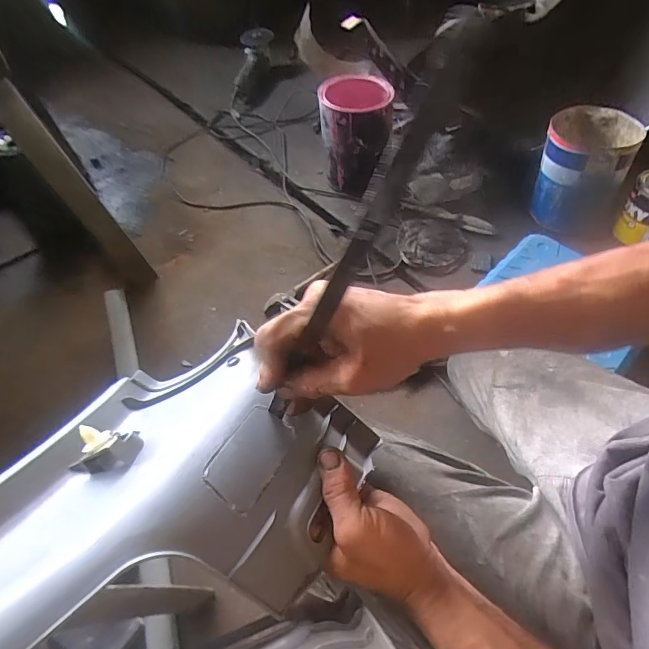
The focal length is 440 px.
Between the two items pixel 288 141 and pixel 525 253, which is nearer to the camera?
pixel 525 253

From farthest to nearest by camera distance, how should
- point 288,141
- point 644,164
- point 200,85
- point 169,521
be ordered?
1. point 200,85
2. point 288,141
3. point 644,164
4. point 169,521

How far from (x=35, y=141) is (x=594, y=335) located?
856mm

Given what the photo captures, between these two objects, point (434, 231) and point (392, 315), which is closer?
point (392, 315)

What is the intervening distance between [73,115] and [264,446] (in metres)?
1.376

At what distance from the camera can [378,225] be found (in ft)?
0.623

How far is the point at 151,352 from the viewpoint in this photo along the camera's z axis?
2.757ft

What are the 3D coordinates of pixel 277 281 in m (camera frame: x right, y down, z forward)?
(-0.088, -0.084, 0.919)

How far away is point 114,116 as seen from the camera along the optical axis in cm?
132.1

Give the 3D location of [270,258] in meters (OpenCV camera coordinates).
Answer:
(-0.106, -0.137, 0.959)

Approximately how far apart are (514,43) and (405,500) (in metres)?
1.161

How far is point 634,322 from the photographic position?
300mm

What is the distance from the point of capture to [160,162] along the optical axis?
118.8 centimetres

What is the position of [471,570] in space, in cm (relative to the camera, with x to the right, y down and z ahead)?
(11.1, 18.4, 30.7)

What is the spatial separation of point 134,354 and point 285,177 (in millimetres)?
544

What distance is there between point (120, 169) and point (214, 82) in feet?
1.363

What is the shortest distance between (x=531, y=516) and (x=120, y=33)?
1699mm

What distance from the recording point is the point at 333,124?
0.940 meters

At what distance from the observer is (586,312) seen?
29.6 centimetres

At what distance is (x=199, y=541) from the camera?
24.7 cm

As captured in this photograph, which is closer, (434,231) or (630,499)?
(630,499)

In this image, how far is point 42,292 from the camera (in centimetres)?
93.5

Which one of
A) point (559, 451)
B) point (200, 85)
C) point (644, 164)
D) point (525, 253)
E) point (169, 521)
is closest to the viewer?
point (169, 521)
